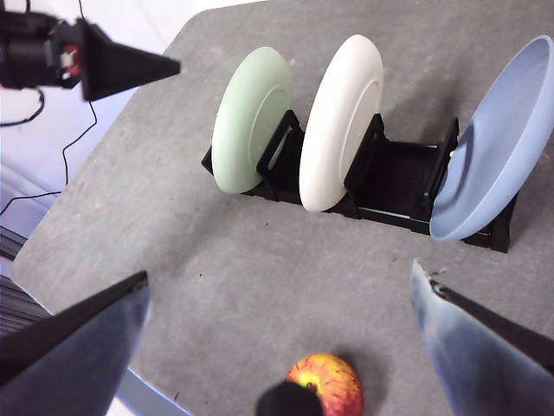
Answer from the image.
**Question:** Does the green plate at [250, 118] lie on the left-hand or right-hand side of the gripper? Format: JSON
**Answer:** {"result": "left"}

**Question:** Am I to the right of the apple at [327, 385], meaning I should slide left? Format: JSON
**Answer:** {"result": false}

**Question:** How far do the arm's fingertips sit from the rack at [390, 185] (cm)? Roughly is fine. Format: JSON
**Answer:** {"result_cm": 39}

**Question:** In this camera frame, is the apple at [327, 385] above or below where the gripper is pointing, i.e. should it move up or down? Format: JSON
**Answer:** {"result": "down"}

